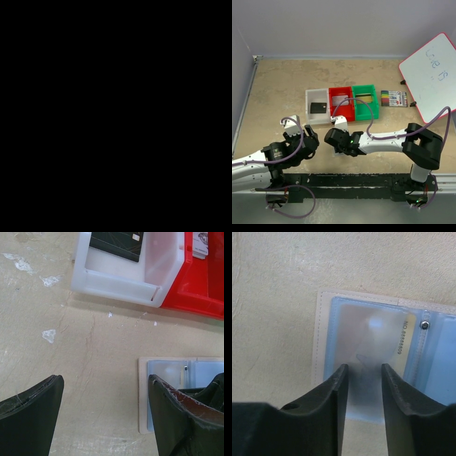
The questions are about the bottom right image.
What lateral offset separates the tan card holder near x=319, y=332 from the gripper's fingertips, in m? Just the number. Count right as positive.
-0.035

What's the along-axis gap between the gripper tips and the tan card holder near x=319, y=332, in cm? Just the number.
2.6

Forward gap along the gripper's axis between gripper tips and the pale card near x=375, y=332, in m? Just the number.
0.022

